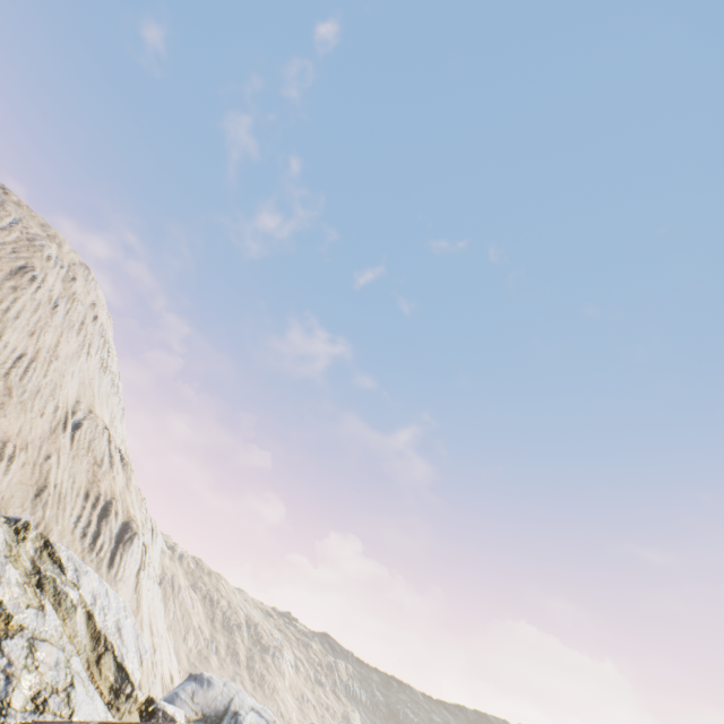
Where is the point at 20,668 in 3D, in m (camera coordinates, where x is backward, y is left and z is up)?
(-11.30, 10.65, -9.56)

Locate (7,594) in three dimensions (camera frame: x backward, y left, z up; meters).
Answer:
(-12.39, 12.14, -7.96)

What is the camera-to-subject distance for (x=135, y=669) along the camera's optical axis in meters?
16.2

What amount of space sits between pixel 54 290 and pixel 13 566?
178 ft

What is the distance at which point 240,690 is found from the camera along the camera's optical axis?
23.4 meters

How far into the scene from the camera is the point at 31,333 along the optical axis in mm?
44156

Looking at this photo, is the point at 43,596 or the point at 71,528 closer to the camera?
the point at 43,596

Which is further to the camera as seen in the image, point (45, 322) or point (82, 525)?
point (45, 322)

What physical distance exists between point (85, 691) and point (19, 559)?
5618 mm

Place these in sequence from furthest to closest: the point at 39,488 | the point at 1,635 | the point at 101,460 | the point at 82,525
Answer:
the point at 101,460 > the point at 82,525 > the point at 39,488 > the point at 1,635

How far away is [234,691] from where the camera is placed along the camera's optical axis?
22.9 meters

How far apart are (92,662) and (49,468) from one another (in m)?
29.8

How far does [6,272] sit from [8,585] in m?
48.9

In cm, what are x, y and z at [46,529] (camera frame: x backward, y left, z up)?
(-3189, 2775, -1480)

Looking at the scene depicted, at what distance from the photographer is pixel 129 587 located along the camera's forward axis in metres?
37.4

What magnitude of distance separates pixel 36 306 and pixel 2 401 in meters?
18.1

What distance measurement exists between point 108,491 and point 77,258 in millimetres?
49910

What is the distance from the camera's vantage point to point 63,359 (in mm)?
49938

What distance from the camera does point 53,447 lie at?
128ft

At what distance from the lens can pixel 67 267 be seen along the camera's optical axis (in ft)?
204

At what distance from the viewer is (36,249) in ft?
177

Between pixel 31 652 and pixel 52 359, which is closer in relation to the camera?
pixel 31 652

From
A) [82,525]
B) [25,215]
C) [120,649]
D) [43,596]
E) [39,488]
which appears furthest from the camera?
[25,215]
